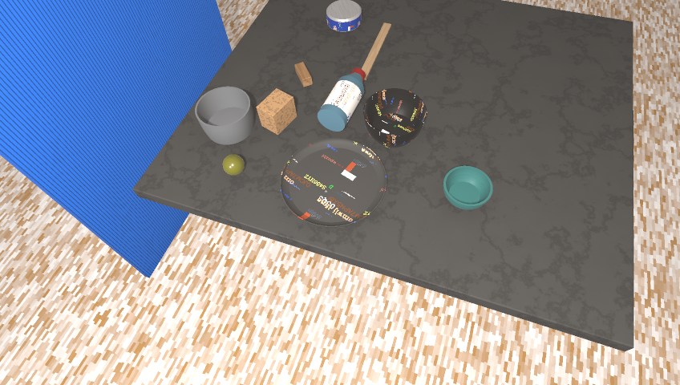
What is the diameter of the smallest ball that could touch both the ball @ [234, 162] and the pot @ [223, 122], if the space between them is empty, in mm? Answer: 45 mm
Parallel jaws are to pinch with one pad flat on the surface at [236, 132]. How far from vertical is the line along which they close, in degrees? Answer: 86°
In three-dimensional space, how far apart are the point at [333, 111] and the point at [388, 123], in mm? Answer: 121 mm
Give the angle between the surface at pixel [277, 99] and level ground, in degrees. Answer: 0°
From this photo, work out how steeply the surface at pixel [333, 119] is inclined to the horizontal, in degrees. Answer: 90°
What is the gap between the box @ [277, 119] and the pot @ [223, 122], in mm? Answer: 12 mm
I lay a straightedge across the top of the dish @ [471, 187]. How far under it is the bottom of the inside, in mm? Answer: 29 mm
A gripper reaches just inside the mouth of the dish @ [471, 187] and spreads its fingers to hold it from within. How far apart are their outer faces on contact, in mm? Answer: 76 mm
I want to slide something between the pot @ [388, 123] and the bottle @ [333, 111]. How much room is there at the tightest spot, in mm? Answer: 27 mm
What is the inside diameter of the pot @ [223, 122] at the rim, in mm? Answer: 101 mm
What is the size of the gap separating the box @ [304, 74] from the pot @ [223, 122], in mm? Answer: 129 mm
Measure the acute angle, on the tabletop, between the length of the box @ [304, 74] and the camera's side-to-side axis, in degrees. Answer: 68°
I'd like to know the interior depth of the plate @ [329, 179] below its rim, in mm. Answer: 12 mm
